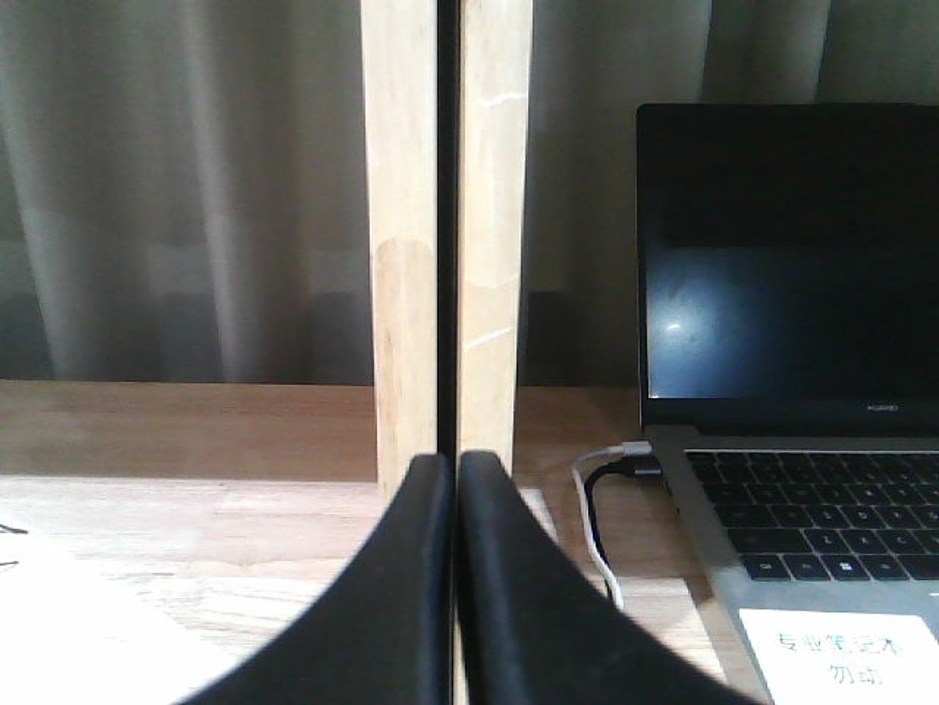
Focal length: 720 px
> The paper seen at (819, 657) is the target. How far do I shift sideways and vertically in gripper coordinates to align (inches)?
6.2 in right; 6.7 in down.
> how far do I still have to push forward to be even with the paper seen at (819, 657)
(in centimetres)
About 12.7 cm.
